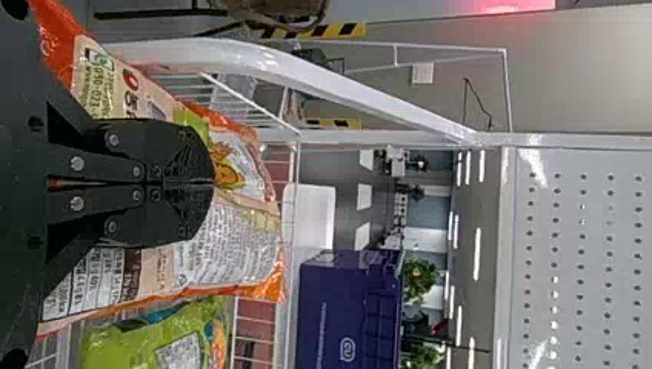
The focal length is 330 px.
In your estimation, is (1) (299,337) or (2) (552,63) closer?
(1) (299,337)

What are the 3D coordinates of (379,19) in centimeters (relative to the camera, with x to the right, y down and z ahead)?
(33.7, -104.6, 211.2)

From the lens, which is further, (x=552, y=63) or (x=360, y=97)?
(x=552, y=63)

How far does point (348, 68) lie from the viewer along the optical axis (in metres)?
2.121

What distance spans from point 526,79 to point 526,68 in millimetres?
61

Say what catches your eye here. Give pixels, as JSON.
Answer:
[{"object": "orange snack bag", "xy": [231, 260]}]

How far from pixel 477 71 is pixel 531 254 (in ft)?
5.925

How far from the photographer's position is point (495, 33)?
1904 millimetres

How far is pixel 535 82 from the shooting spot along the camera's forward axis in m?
1.831

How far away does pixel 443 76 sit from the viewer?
1.952 meters

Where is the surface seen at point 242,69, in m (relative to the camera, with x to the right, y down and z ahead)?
(-0.050, -0.067, 0.198)

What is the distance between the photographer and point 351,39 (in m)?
2.133

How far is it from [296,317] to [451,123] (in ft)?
3.047

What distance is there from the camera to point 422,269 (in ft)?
26.833

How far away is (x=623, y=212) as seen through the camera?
1.138 ft

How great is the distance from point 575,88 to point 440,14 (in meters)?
0.862

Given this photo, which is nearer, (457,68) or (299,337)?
(299,337)

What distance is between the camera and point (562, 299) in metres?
0.357
